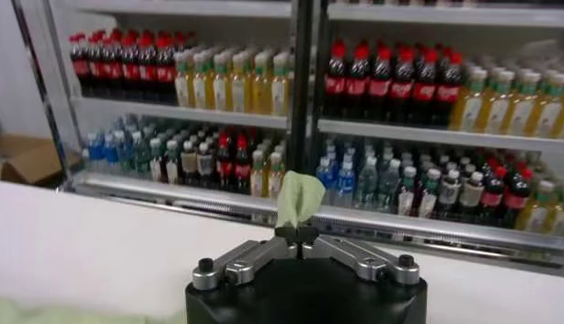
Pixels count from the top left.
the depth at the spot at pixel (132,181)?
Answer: around 128.5 cm
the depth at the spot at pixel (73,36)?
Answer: around 117.4 cm
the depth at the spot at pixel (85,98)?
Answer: around 121.9 cm
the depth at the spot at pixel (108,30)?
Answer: around 148.8 cm
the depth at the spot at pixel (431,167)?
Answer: around 107.4 cm
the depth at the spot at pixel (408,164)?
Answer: around 109.1 cm
